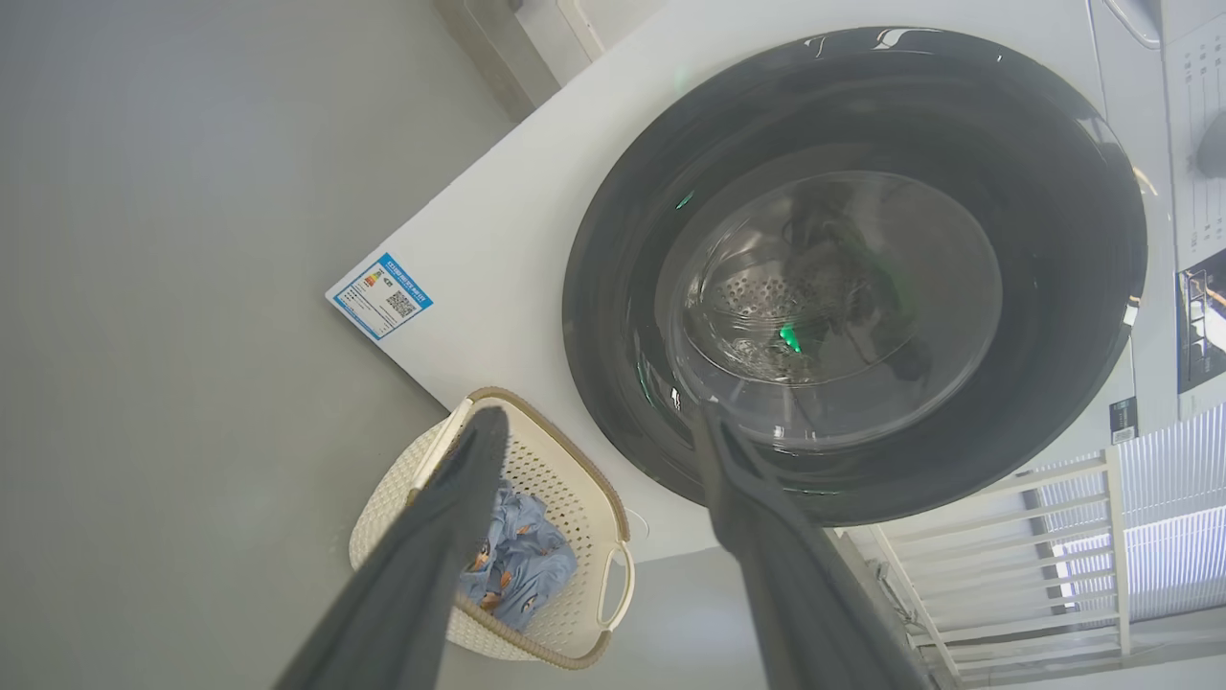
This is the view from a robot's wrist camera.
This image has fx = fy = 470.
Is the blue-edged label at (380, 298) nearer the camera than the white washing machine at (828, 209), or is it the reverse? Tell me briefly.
The white washing machine is closer to the camera.
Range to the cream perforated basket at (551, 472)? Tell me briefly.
Somewhere near 61.7 cm.
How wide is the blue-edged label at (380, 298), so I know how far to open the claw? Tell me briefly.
Around 6.6 cm across.
